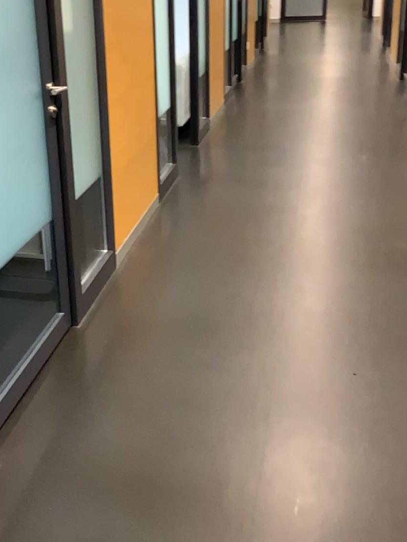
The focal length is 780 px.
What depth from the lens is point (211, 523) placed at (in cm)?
217

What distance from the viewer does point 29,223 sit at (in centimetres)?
278

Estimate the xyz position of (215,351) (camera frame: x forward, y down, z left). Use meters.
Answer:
(3.06, 0.31, -0.05)

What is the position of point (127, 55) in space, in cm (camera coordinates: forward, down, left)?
(387, -109, 38)

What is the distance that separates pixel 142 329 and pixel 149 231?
118cm

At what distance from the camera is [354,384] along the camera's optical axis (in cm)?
283

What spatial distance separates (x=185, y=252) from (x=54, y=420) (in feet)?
5.17

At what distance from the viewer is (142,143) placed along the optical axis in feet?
13.7

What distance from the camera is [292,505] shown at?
2.24m

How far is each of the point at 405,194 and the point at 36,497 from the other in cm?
332

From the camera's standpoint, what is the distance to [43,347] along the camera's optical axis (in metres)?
3.03

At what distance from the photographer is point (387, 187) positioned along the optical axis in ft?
16.4

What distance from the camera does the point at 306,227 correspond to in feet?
14.3

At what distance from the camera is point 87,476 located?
2358 mm

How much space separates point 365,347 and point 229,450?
0.86 meters

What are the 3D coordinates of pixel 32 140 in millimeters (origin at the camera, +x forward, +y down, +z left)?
(2756, -475, 618)
